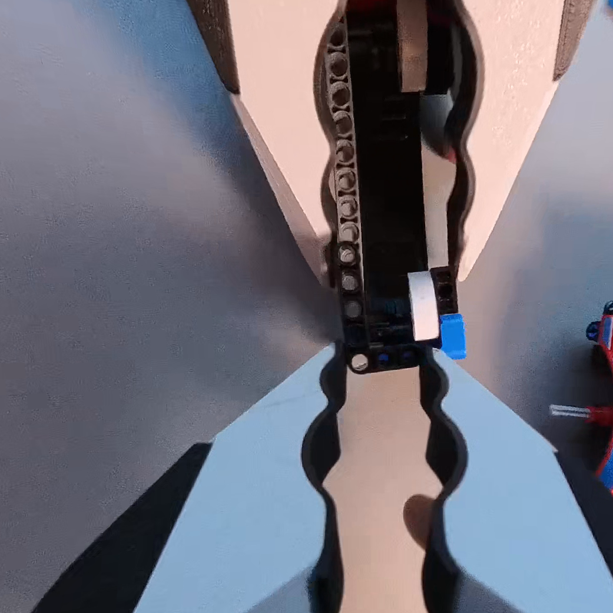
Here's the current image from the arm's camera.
- foreground pick, pixel (250,116) vs pixel (172,320): pixel (250,116)
- more distant: pixel (540,413) or pixel (429,357): pixel (540,413)
- pixel (492,294) depth from viewpoint: 180 mm
- camera range to pixel (136,350): 170 mm
